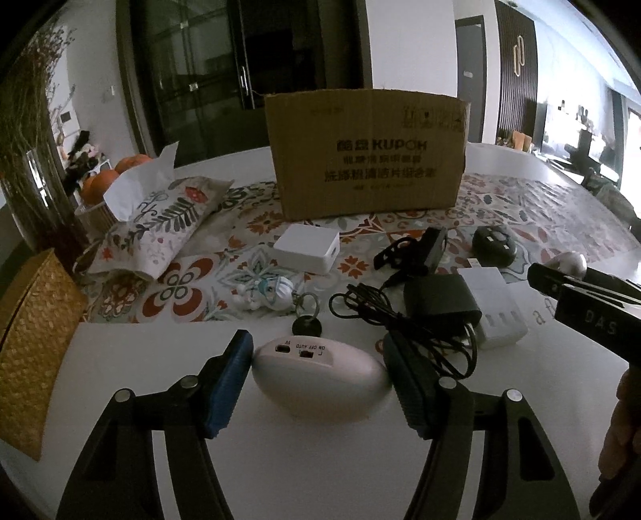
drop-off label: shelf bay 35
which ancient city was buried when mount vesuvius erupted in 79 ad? pompeii was buried by the eruption, along with nearby herculaneum.
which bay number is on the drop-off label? bay 35
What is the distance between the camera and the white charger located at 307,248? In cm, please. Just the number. 22.2
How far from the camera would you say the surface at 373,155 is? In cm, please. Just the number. 23.7
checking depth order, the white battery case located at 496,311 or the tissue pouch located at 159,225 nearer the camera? white battery case
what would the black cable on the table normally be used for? it's normally used to carry power or data between devices.
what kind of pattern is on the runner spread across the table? it has a floral pattern with leaves and flowers.
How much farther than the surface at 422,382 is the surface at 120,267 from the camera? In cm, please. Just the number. 14.4
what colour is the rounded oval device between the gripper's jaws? white
